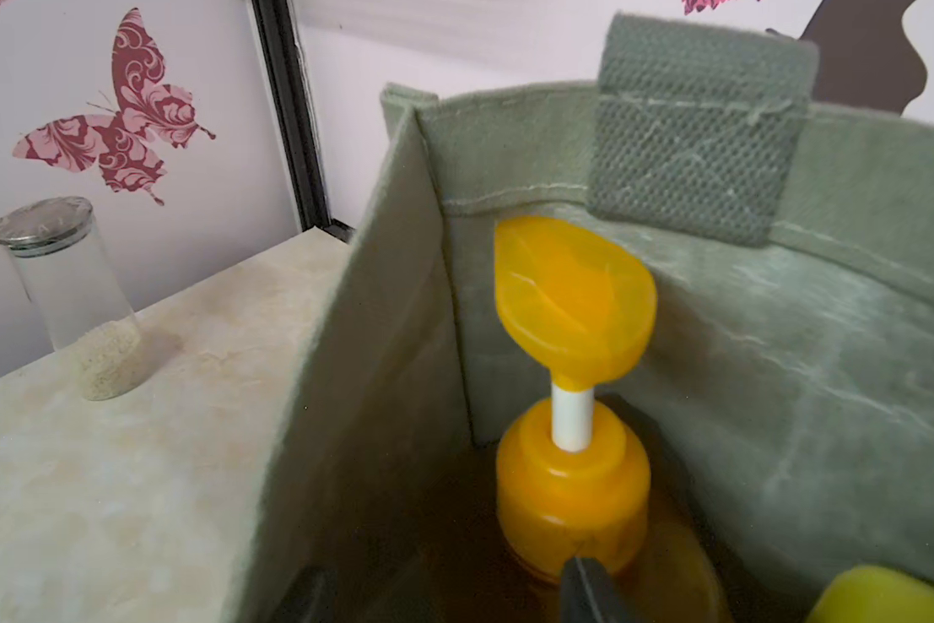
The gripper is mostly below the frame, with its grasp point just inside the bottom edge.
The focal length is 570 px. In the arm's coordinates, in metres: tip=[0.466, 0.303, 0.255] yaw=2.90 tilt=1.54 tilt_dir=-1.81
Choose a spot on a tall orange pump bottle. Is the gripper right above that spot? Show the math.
Tall orange pump bottle: at (571, 488)
Going straight down, the gripper lands: below the picture
Error right in the picture ≈ 0.025 m
Error up in the picture ≈ 0.031 m
Picture right, in the arm's axes = (cos(yaw), sin(yaw)) = (cos(2.90), sin(2.90)) = (-0.971, 0.239)
Picture up, in the arm's axes = (-sin(yaw), cos(yaw)) = (-0.239, -0.971)
Move = error right · picture right + error up · picture up = 0.025 · (-0.971, 0.239) + 0.031 · (-0.239, -0.971) = (-0.032, -0.024) m
Goal = tip + move = (0.466, 0.303) + (-0.032, -0.024) = (0.434, 0.279) m
Distance to move = √((-0.032)² + (-0.024)²) = 0.040 m
Lined up (within 0.02 m)? 0.040 ≥ 0.02, so no
